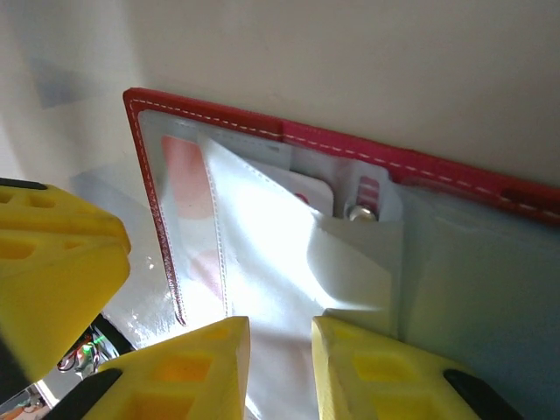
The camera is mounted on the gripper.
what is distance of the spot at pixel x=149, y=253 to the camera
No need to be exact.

16 cm.

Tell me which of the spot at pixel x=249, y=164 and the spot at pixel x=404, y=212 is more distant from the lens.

The spot at pixel x=249, y=164.

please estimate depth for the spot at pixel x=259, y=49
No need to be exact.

7 cm.

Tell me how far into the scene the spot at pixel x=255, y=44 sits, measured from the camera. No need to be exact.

7 cm.

